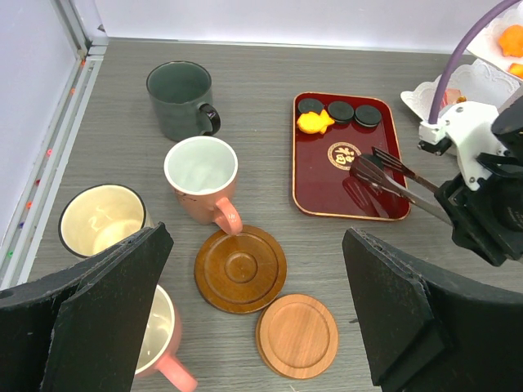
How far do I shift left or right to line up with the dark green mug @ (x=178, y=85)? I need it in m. 0.121 m to the left.
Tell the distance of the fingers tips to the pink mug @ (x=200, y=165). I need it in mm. Around 274 mm.
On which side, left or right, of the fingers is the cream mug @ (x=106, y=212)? Left.
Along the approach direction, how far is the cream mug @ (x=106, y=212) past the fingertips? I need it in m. Around 0.147 m.
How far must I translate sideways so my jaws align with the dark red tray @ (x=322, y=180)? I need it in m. 0.095 m to the right.
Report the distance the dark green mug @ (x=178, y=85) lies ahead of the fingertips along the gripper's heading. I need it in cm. Around 36.4 cm.
